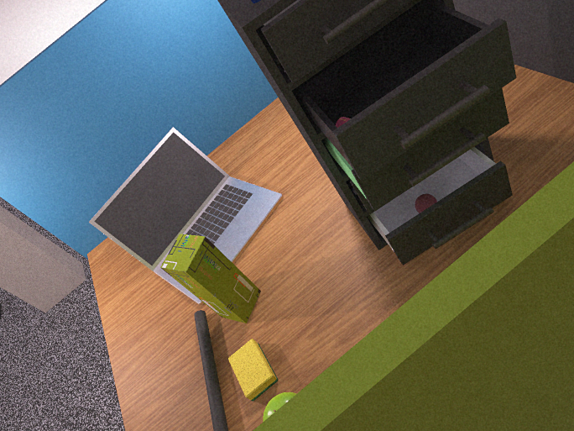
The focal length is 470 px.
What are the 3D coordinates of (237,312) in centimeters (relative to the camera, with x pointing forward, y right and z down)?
(91.3, -9.6, 18.9)

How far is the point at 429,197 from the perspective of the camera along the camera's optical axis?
84.6 centimetres

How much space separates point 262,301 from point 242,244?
16.4 cm

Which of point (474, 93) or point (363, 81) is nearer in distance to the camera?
point (474, 93)

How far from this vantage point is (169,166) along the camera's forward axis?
1186 mm

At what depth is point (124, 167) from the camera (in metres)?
1.28

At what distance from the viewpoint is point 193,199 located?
1203 mm

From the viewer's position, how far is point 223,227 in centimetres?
112.7

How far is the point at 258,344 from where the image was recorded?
0.89m

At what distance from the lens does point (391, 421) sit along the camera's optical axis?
224mm

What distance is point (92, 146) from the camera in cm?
121.2

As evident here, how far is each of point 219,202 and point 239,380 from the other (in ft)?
1.61

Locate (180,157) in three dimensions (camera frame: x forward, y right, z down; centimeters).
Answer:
(119.8, -27.5, -14.9)

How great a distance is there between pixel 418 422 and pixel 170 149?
3.456 feet

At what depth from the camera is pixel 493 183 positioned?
781mm

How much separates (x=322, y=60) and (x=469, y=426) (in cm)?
46.4

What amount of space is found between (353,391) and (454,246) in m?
0.68

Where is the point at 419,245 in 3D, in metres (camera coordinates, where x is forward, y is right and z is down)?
(0.815, 0.227, 0.052)

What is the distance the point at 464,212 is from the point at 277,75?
407mm
